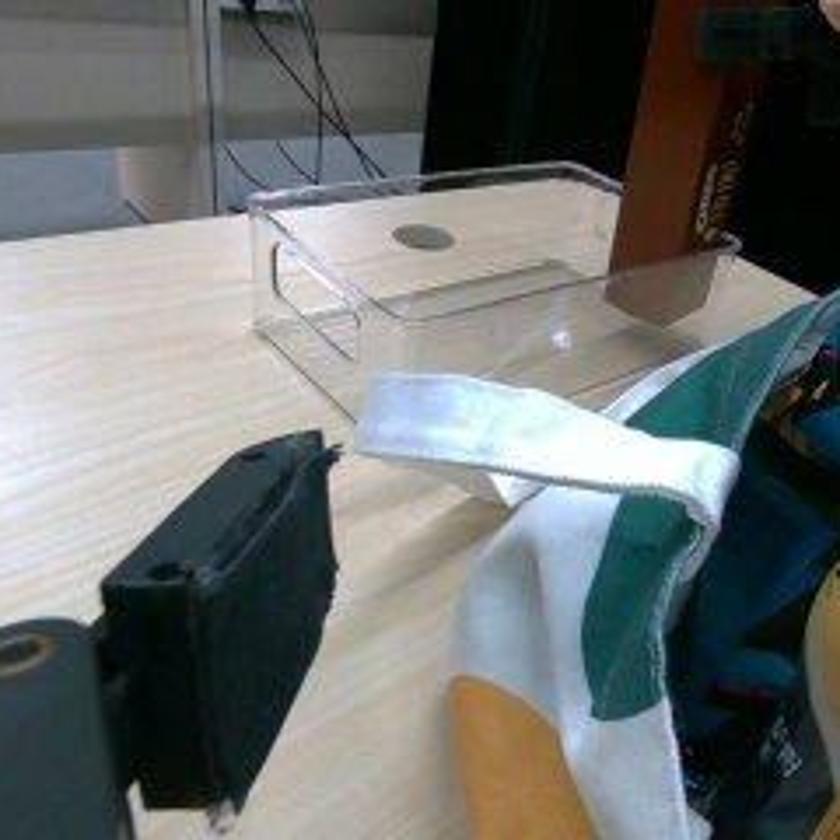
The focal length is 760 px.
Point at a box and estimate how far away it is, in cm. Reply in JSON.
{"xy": [428, 271], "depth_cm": 52.4}
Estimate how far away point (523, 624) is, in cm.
20.7
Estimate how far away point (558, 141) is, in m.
1.539
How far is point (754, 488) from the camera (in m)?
0.252
